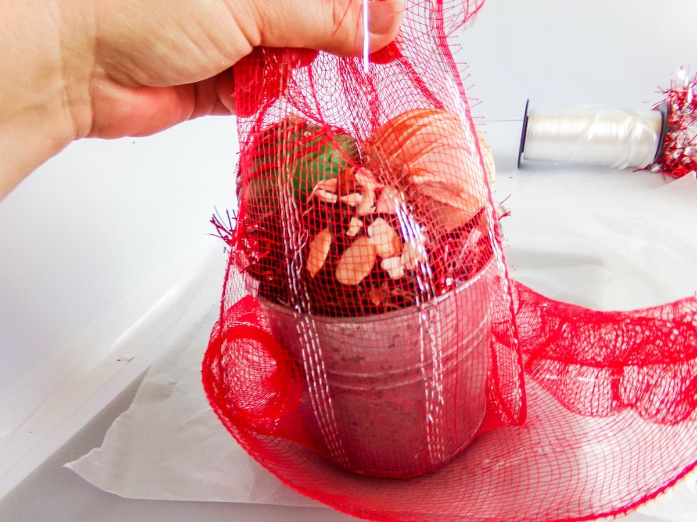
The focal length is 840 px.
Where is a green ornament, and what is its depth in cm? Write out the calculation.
Location: (300, 156)
Endpoints: (250, 166), (358, 147)
Size in pixels = sqrt((358 - 250)^2 + (166 - 147)^2) = 110 px
Real size ≈ 4.9 cm
Depth = focal length * real size / size in pixels = 840 * 4.9 / 110 = 37.4 cm
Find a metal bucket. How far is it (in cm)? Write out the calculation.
Location: (395, 379)
Endpoints: (301, 402), (487, 356)
Size in pixels = sqrt((487 - 301)^2 + (402 - 356)^2) = 192 px
Real size ≈ 9.0 cm
Depth = focal length * real size / size in pixels = 840 * 9.0 / 192 = 39.4 cm
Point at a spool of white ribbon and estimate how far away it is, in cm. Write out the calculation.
Location: (593, 136)
Endpoints: (521, 137), (661, 137)
Size in pixels = 661 - 521 = 140 px
Real size ≈ 10.5 cm
Depth = focal length * real size / size in pixels = 840 * 10.5 / 140 = 63.0 cm
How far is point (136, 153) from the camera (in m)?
0.531
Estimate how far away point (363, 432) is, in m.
0.401
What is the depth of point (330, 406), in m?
0.399
